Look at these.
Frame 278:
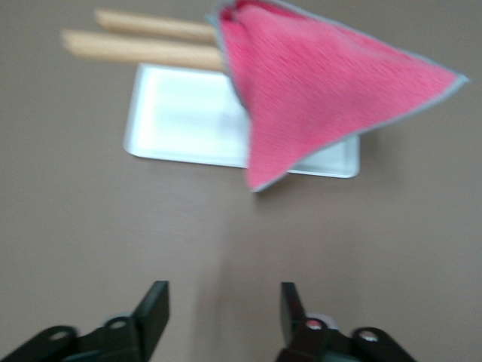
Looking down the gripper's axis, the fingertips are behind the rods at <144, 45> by 3 cm.
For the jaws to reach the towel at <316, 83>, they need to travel 6 cm right, 12 cm up and 3 cm forward.
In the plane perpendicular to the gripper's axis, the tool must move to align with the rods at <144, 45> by 5 cm left and 15 cm up.
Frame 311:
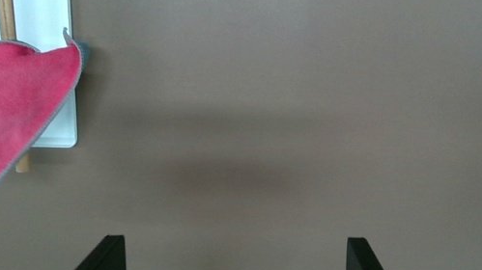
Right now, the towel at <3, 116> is 38 cm from the gripper tips.
